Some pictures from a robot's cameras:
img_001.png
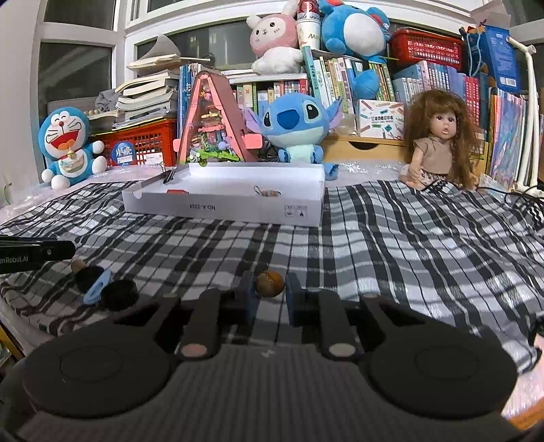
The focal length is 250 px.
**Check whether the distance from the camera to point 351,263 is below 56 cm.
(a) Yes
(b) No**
(a)

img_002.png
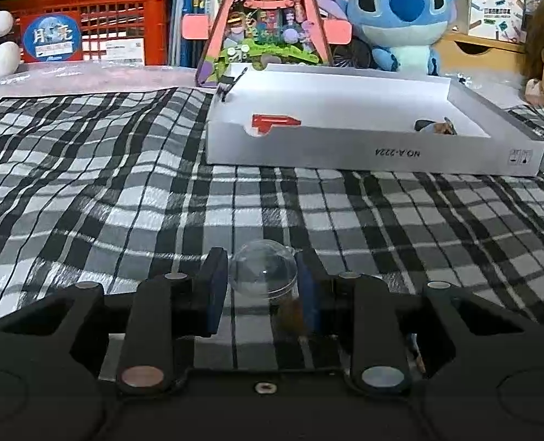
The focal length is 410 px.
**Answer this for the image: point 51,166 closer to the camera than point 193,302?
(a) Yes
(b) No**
(b)

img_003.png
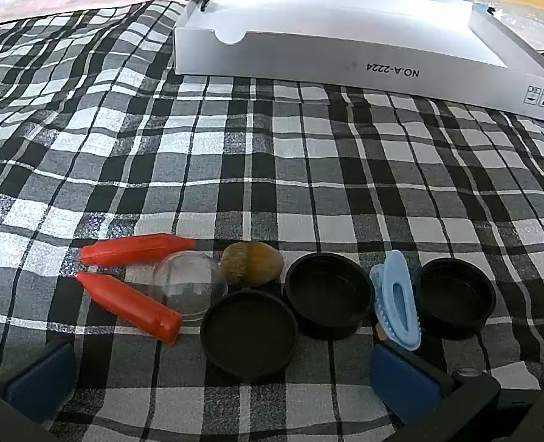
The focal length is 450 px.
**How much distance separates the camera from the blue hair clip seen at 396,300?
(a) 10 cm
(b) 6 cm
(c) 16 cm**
(c)

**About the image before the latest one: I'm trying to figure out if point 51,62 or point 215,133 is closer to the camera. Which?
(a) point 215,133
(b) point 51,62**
(a)

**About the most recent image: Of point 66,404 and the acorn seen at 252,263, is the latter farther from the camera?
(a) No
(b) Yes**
(b)

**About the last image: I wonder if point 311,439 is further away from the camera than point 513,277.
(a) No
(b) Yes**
(a)

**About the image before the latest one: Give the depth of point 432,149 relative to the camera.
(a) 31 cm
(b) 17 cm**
(a)

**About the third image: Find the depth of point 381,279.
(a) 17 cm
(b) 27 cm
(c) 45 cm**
(a)

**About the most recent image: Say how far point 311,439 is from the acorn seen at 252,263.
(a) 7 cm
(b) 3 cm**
(a)

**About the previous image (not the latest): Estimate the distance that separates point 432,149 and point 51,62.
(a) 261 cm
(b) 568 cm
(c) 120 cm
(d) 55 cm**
(d)

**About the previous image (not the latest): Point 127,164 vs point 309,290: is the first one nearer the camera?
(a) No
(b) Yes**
(a)

